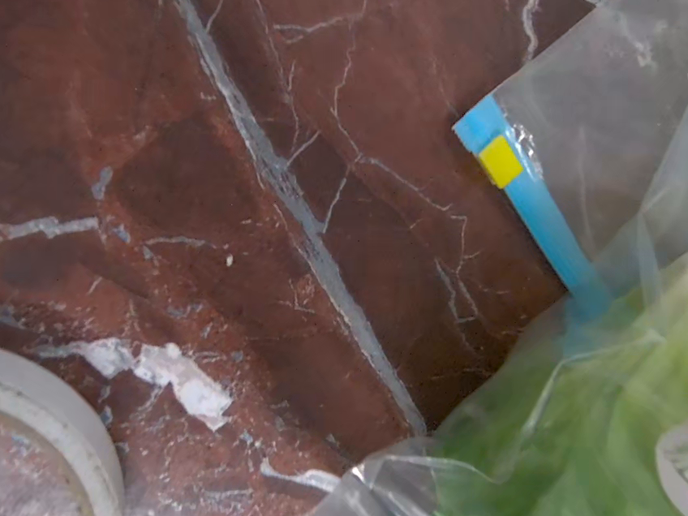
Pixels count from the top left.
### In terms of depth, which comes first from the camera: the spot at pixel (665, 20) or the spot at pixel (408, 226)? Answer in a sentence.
Weighing the spot at pixel (665, 20) against the spot at pixel (408, 226) for camera distance, the nearer is the spot at pixel (408, 226).

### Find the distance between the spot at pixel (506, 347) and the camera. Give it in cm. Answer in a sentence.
From the viewpoint of this photo, the spot at pixel (506, 347) is 19.7 cm away.

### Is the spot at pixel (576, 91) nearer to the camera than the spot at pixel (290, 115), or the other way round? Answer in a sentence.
Of the spot at pixel (290, 115) and the spot at pixel (576, 91), the one in front from the camera's view is the spot at pixel (290, 115).

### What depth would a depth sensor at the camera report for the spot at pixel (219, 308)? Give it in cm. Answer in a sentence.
From where the picture was taken, the spot at pixel (219, 308) is about 15.8 cm away.

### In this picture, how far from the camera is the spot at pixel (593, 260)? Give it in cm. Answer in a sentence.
The scene depth at the spot at pixel (593, 260) is 20.8 cm.

